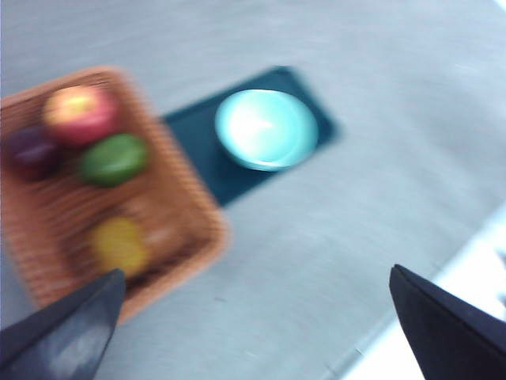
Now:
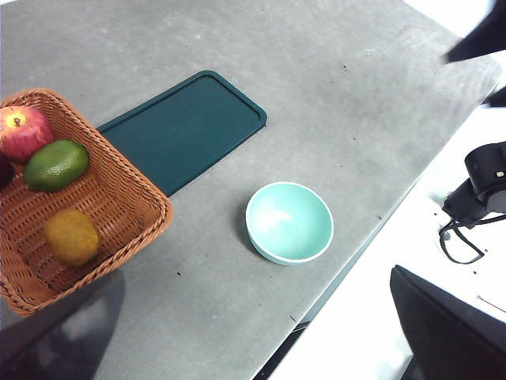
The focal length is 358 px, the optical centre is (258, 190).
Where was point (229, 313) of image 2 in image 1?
[267, 355]
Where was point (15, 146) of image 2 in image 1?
[73, 134]
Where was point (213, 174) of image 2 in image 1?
[272, 190]
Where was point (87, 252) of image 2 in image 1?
[130, 268]
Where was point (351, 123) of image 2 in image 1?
[434, 153]
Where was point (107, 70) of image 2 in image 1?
[177, 50]
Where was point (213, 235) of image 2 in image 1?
[262, 262]
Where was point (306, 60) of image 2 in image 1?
[395, 68]
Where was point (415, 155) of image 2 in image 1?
[500, 204]
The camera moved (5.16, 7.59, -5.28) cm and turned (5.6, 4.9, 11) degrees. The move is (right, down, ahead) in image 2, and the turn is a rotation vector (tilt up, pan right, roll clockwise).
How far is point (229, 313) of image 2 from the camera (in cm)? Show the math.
Match in image 1: (267, 355)
Lens distortion: small
Corrected for the turn = (267, 355) rotated by (-5.6, -4.9, -11) degrees = (273, 397)
Disparity in y = 397 − 313 = 84 px
Pixels from centre = 397 − 190 = 207 px
Depth = (focal length × move down − pixels from centre × move ahead) ÷ disparity = (358 × 7.59 − 207 × (-5.28)) ÷ 84 = (2717.22 − (-1092.96)) ÷ 84 = 3810.18 ÷ 84 = 45.4 cm
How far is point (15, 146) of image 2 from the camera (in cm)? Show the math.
Match in image 1: (73, 134)
Lens distortion: small
Corrected for the turn = (73, 134) rotated by (-5.6, -4.9, -11) degrees = (29, 208)
Disparity in y = 208 − 146 = 62 px
Pixels from centre = 208 − 190 = 18 px
Depth = (focal length × move down − pixels from centre × move ahead) ÷ disparity = (358 × 7.59 − 18 × (-5.28)) ÷ 62 = (2717.22 − (-95.04)) ÷ 62 = 2812.26 ÷ 62 = 45.4 cm
